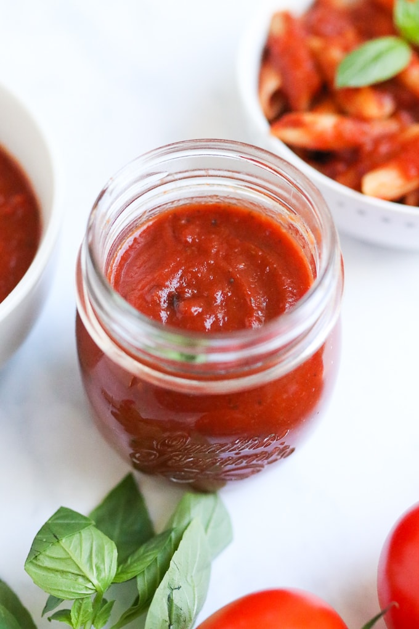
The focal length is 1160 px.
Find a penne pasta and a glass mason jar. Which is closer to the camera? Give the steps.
Penne pasta: pixel (329, 130), depth ~ 38.6 cm
Glass mason jar: pixel (204, 371), depth ~ 28.8 cm
Depths: 28.8 < 38.6
Closer: glass mason jar
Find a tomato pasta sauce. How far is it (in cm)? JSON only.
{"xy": [207, 301], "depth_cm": 30.7}
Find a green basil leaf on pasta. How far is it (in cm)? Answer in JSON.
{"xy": [373, 62], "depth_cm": 39.0}
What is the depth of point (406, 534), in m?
0.317
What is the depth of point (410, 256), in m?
0.394
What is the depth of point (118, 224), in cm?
32.0
